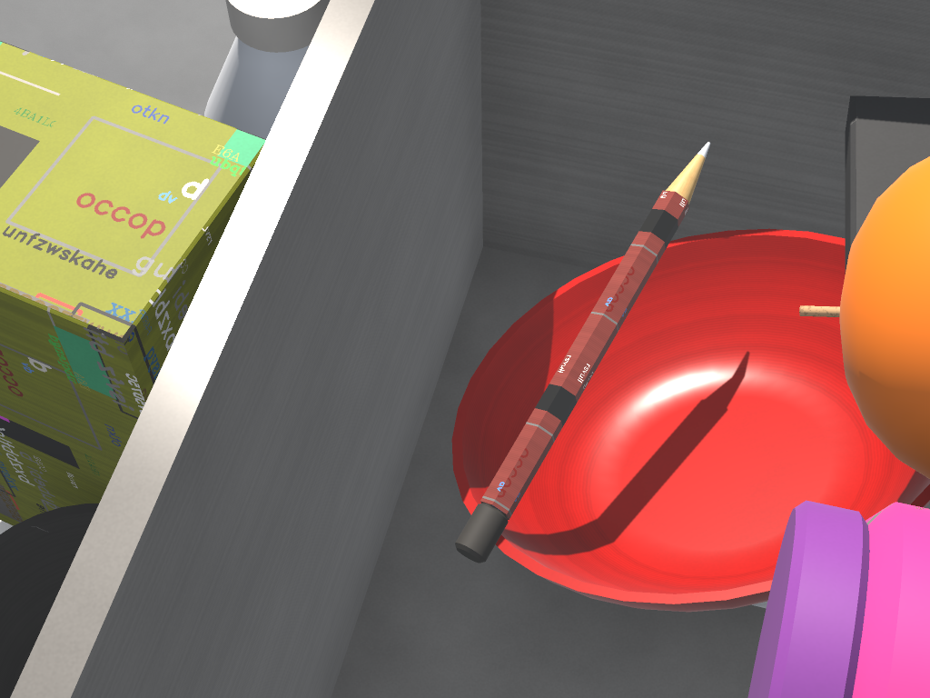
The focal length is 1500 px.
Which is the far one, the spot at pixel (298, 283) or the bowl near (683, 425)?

the bowl near (683, 425)

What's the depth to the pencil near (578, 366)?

approx. 400 millimeters

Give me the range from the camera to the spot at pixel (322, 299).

approx. 372 millimeters

